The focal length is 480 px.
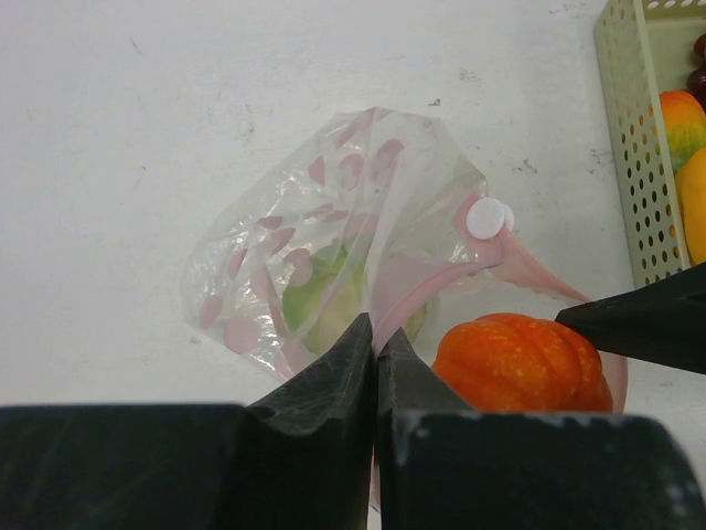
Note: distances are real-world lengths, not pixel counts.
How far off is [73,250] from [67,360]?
0.09 m

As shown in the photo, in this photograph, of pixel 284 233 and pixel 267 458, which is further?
pixel 284 233

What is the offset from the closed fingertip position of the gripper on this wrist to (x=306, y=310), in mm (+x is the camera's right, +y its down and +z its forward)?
(-44, 17, 223)

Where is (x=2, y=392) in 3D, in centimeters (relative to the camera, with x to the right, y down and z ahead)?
(-27.5, 10.1, 39.8)

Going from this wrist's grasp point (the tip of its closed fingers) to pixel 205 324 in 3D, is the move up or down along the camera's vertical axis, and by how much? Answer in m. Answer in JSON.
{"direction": "down", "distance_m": 0.029}

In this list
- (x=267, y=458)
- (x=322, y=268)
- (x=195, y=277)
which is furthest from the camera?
(x=195, y=277)

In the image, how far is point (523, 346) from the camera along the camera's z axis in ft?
0.54

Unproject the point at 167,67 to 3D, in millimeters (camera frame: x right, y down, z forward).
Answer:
(-163, -174, 437)

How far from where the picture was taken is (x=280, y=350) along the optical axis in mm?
378

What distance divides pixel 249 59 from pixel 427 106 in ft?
0.54

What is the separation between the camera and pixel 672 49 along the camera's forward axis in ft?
1.31

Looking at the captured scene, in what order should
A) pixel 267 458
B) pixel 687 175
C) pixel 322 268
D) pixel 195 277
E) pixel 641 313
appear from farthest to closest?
pixel 195 277
pixel 322 268
pixel 687 175
pixel 641 313
pixel 267 458

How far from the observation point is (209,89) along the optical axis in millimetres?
431

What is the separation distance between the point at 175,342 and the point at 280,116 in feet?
0.68

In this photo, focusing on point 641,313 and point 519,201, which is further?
point 519,201

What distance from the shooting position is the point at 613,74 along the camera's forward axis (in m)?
0.38

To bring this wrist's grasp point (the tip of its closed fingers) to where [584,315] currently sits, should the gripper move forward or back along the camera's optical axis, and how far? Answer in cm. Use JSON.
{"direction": "forward", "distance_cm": 3.0}

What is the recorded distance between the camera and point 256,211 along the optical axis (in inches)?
15.98

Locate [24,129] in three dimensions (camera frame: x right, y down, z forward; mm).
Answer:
(-282, -117, 436)

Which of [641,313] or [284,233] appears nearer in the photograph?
[641,313]

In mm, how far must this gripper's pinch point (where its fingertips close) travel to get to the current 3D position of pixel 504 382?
51

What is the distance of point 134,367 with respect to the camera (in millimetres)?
393

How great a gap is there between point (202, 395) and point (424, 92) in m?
0.31

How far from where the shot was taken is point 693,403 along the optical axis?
1.153ft

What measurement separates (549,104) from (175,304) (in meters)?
0.36

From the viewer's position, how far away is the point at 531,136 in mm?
401
